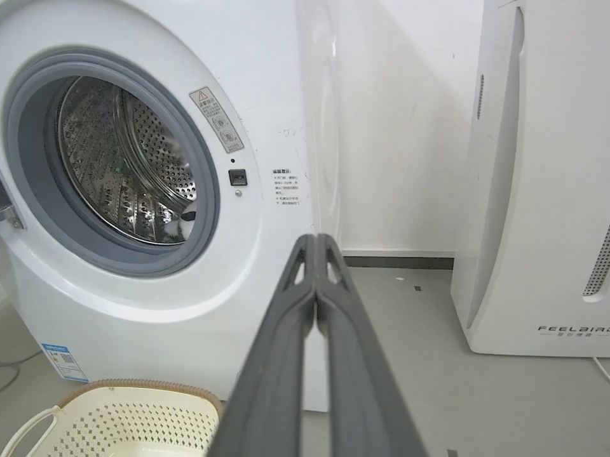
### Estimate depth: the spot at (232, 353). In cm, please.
54.1

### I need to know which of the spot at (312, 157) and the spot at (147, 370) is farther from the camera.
spot at (147, 370)

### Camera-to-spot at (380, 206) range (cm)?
90.7

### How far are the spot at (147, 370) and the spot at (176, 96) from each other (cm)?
52.3

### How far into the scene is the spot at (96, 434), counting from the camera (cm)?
54.1

